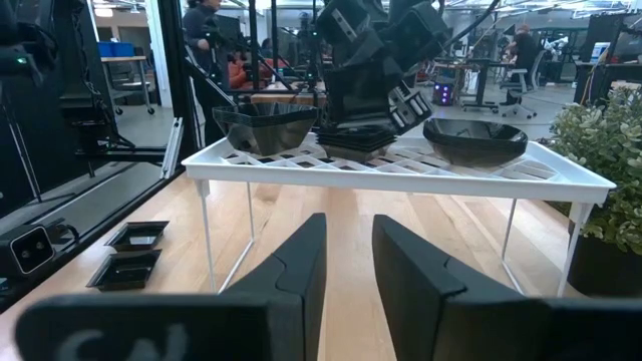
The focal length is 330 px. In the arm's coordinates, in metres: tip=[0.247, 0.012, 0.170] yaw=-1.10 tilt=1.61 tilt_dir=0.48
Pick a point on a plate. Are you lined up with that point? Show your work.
Plate: pixel (356, 135)
Going straight down, the gripper lands: below the image
Error right in the image ≈ 0.023 m
Error up in the image ≈ 0.222 m
Image right, in the arm's axes = (cos(yaw), sin(yaw)) = (cos(-1.10), sin(-1.10)) = (0.454, -0.891)
Image up, in the arm's axes = (-sin(yaw), cos(yaw)) = (0.891, 0.454)
Move = error right × image right + error up × image up = 0.023 × (0.454, -0.891) + 0.222 × (0.891, 0.454) = (0.208, 0.080) m
New position = tip + move = (0.247, 0.012) + (0.208, 0.080) = (0.455, 0.092) m
Length of the move = √(0.208² + 0.080²) = 0.223 m
Lined up (within 0.02 m)? 0.223 ≥ 0.02, so no
